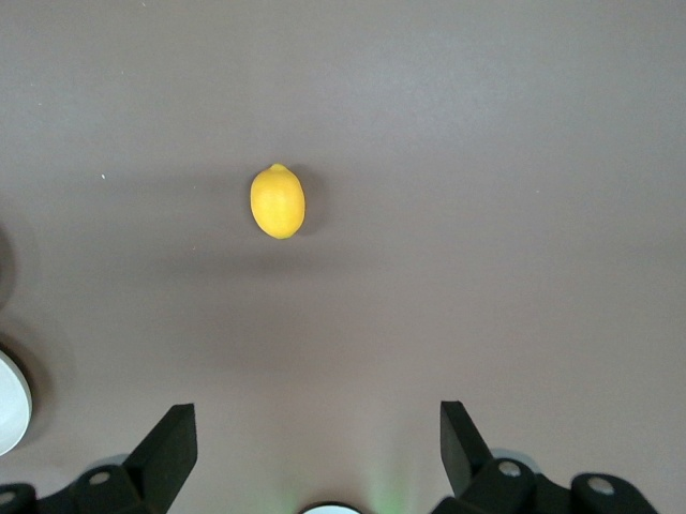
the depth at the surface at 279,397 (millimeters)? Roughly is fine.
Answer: The z-distance from the camera to the surface at 279,397 is 634 mm.
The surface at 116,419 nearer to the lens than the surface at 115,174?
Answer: Nope
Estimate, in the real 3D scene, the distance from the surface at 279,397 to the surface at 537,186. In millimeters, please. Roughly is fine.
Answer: The surface at 279,397 and the surface at 537,186 are 475 mm apart.
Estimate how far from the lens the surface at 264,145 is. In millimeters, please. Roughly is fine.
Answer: The distance between the lens and the surface at 264,145 is 522 mm.
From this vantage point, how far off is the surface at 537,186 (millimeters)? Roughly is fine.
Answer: The depth at the surface at 537,186 is 533 mm.
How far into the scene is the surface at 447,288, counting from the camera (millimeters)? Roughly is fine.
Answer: The range from the camera to the surface at 447,288 is 577 mm.
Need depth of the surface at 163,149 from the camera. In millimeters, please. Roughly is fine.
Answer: In this image, the depth of the surface at 163,149 is roughly 525 mm.
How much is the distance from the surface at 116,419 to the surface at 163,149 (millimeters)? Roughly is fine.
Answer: The real-world distance between the surface at 116,419 and the surface at 163,149 is approximately 433 mm.
